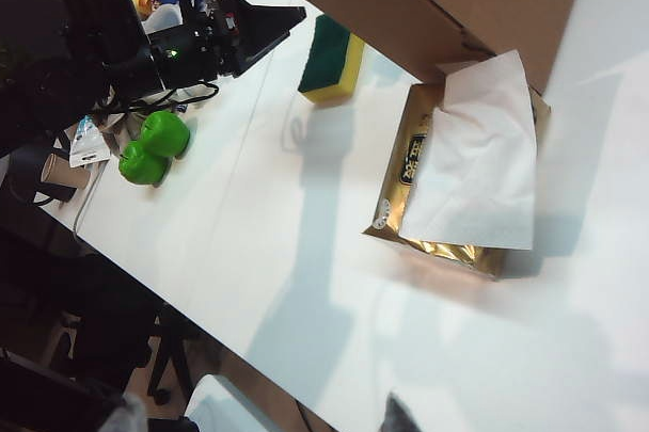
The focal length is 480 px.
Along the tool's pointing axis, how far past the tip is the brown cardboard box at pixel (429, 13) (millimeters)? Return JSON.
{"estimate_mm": 262}
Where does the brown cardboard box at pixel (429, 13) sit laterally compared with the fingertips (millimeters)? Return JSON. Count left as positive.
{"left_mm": -75}
